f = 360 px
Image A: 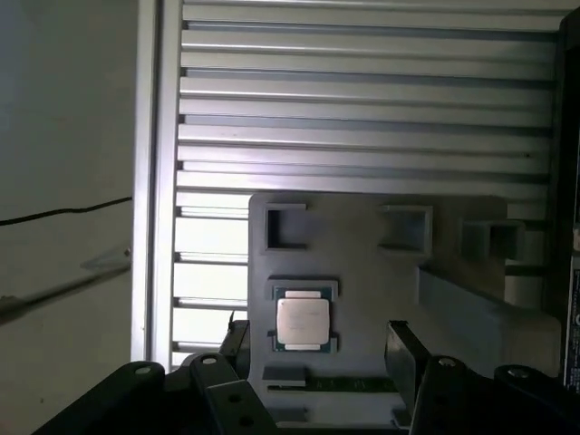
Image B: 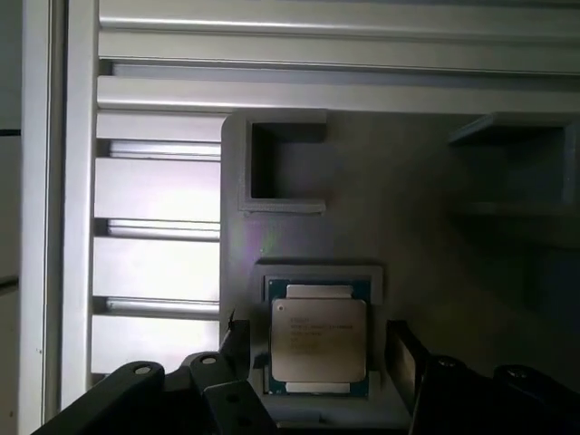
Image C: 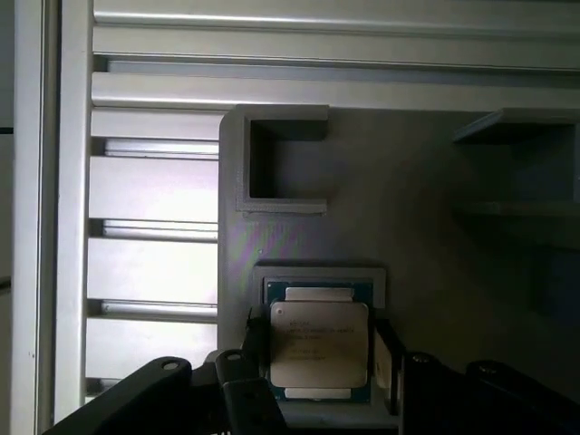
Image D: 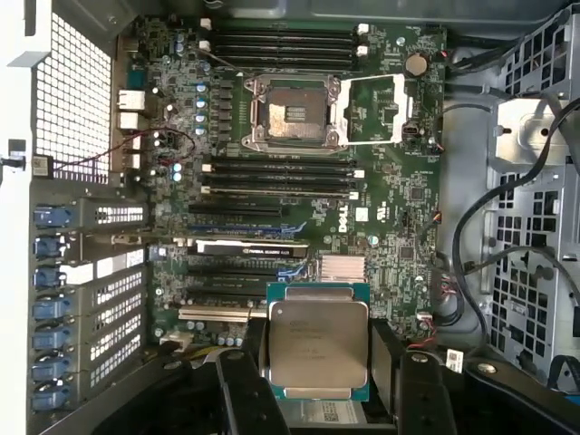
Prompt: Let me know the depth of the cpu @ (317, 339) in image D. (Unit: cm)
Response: 15.3

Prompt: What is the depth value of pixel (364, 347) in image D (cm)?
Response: 15.3

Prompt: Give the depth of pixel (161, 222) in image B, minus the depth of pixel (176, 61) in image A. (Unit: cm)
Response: -12.5

